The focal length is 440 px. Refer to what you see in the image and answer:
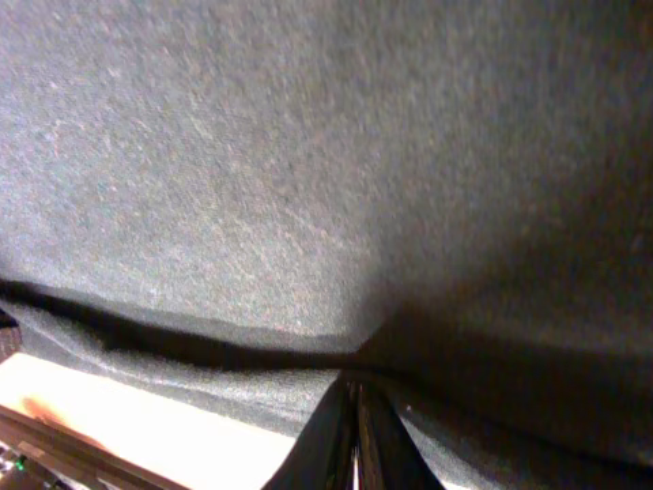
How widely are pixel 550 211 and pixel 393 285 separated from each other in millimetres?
32

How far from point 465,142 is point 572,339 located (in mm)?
39

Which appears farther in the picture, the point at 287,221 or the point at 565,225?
the point at 287,221

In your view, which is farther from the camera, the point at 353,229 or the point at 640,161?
the point at 353,229

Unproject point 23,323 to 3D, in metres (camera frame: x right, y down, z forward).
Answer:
(-0.126, 0.033, 0.192)

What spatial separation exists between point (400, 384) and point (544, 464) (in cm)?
3.3

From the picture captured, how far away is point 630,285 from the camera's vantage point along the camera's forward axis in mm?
62

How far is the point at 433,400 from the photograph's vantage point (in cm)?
9.5

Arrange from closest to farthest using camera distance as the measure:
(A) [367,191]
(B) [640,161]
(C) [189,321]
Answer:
(B) [640,161], (A) [367,191], (C) [189,321]

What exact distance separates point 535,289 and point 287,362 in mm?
69

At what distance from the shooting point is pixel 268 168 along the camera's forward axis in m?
0.082

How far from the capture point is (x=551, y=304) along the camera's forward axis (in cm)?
7.0

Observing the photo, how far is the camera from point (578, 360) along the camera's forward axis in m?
0.073

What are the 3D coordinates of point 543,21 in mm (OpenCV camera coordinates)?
(25, -26, 49)

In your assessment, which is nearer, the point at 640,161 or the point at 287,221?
the point at 640,161

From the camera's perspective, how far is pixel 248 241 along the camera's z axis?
97mm

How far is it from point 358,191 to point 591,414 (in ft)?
0.197

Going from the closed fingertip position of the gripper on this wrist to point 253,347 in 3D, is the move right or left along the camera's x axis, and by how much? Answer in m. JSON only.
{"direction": "left", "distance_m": 0.026}

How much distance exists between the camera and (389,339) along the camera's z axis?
9.3 cm

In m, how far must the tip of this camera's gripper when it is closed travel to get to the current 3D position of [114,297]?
0.091

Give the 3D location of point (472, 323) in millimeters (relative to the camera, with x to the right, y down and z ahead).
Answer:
(27, 14, 80)

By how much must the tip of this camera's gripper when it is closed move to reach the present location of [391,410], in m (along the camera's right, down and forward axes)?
(0.005, -0.006, -0.019)

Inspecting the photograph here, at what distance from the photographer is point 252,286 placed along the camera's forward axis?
0.106m

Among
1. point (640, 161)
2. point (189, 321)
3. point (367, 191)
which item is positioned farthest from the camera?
point (189, 321)

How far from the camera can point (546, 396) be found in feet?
0.268

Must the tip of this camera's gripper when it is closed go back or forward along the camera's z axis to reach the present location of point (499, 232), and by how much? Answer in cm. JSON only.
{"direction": "back", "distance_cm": 2.8}
